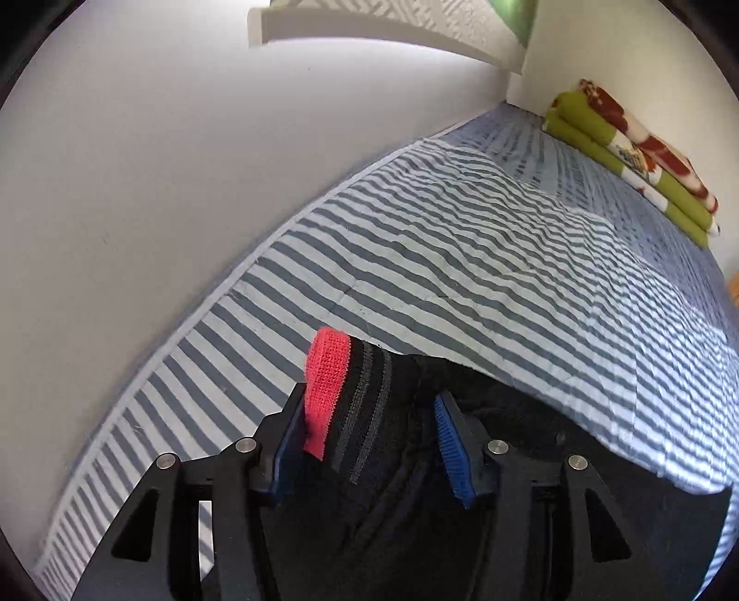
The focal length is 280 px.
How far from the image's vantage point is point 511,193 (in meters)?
0.377

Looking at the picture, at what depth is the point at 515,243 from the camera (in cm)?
30.5

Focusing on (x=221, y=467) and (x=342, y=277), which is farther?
(x=342, y=277)

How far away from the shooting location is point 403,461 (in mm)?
119

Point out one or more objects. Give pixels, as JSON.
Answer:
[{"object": "pants", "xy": [415, 508]}]

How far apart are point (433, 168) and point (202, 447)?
48.7cm

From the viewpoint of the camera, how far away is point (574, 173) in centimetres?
52.4

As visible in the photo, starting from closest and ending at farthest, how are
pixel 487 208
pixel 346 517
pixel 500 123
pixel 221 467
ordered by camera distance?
pixel 221 467, pixel 346 517, pixel 487 208, pixel 500 123

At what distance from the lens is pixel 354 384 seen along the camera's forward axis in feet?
0.374

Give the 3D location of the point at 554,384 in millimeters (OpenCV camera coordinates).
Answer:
(169, 67, 207)

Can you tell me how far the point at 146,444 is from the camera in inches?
6.98

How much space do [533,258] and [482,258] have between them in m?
0.074

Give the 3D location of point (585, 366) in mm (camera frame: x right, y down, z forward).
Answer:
(220, 57, 218)

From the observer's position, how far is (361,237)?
0.325 m

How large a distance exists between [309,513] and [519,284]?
0.274 m

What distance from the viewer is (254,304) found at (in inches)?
10.48

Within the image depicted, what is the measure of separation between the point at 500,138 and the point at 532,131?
29.3 cm

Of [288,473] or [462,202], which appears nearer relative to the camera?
[288,473]
